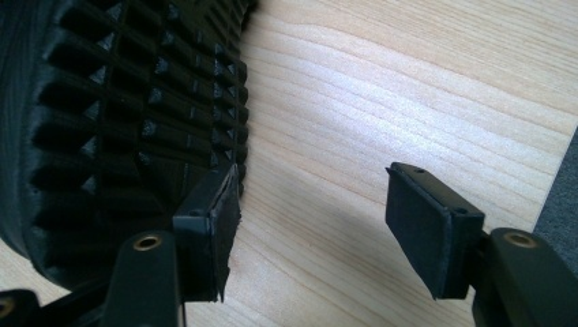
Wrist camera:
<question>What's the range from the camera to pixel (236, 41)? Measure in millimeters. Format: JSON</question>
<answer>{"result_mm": 139}</answer>
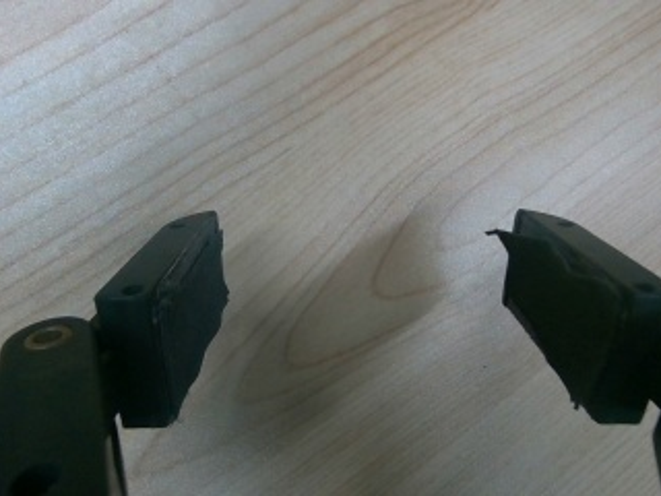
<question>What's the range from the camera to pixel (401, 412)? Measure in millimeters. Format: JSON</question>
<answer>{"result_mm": 122}</answer>
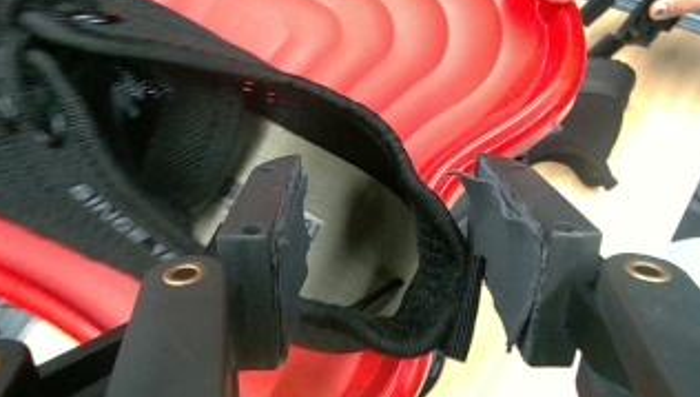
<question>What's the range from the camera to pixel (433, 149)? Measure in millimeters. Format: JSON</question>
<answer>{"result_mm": 242}</answer>
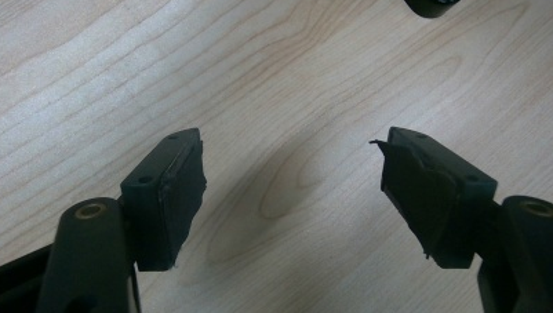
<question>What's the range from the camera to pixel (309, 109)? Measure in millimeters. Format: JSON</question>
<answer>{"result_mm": 140}</answer>
